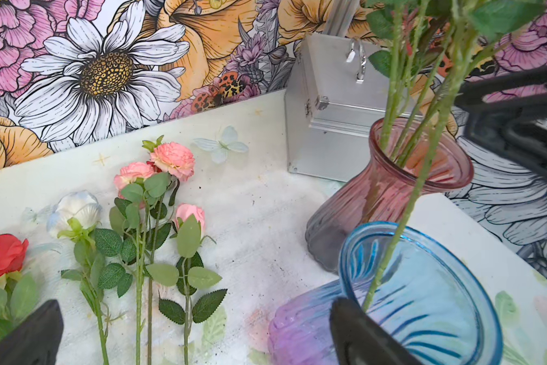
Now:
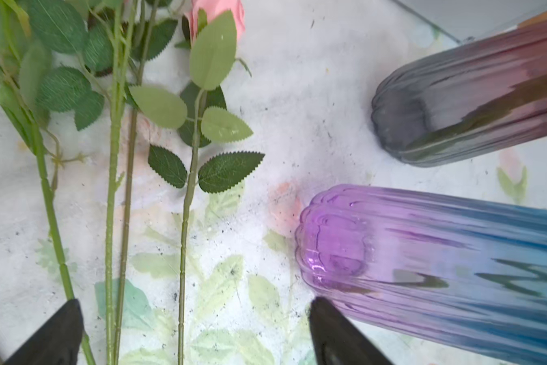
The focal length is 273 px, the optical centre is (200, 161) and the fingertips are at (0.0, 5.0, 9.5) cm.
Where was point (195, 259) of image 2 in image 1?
out of view
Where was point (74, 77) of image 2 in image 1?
[116, 267]
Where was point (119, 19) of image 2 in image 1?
[138, 232]
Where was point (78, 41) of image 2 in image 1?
[118, 248]
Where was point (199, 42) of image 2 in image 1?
[180, 233]
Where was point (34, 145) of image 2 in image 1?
[96, 310]
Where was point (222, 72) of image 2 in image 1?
[194, 246]
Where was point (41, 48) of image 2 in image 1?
[100, 256]
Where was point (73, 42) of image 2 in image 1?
[116, 249]
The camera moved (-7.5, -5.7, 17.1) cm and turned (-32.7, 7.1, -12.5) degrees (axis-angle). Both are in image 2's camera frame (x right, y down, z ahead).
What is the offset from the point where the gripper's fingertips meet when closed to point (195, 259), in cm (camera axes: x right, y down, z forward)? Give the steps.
In image 1: out of view, so can't triangulate
Depth by eye ≈ 23.3 cm
Right of the camera ≈ -0.4 cm
Down from the camera ≈ 7.8 cm
Offset = (right, down, depth) - fingertips = (-0.4, 7.8, 23.3) - (0.0, 5.0, 9.5) = (-0.4, 2.8, 13.8) cm
Between the fingers? no
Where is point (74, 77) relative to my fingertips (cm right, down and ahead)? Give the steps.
In image 1: (116, 267)
Lens distortion: small
Corrected for the turn = (116, 267) rotated by (32.7, -7.1, 12.5) degrees = (76, 83)
Disparity in y = 83 - 77 = 6 px, too small to triangulate
Depth by eye ≈ 21.7 cm
Right of the camera ≈ -9.9 cm
Down from the camera ≈ -6.2 cm
Offset = (right, down, depth) - fingertips = (-9.9, -6.2, 21.7) - (0.0, 5.0, 9.5) = (-9.9, -11.2, 12.2) cm
Between the fingers? no
